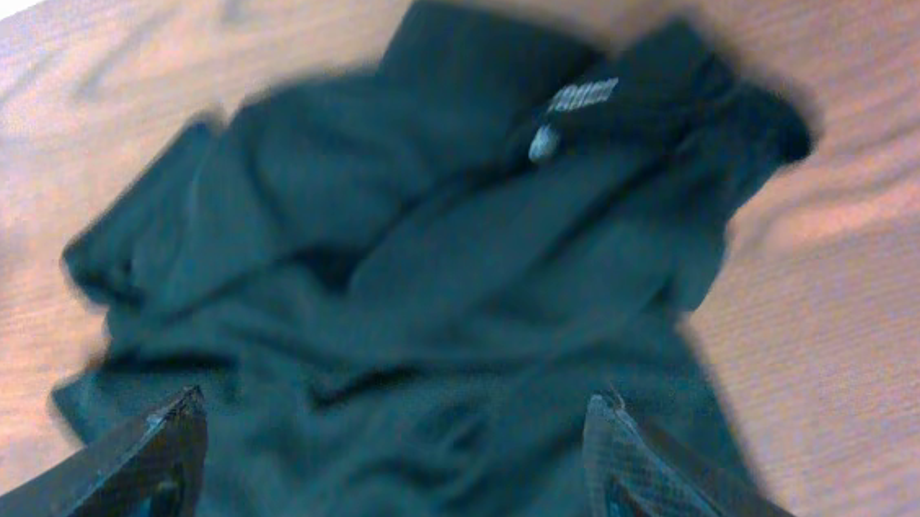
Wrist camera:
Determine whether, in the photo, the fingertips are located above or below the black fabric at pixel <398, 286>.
Below.
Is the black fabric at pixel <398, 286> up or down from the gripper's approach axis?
Down.
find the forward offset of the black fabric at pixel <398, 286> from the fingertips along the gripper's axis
About 0.201 m.
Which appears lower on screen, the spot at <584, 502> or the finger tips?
The spot at <584, 502>.
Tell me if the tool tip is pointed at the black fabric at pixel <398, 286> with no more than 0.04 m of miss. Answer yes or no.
no
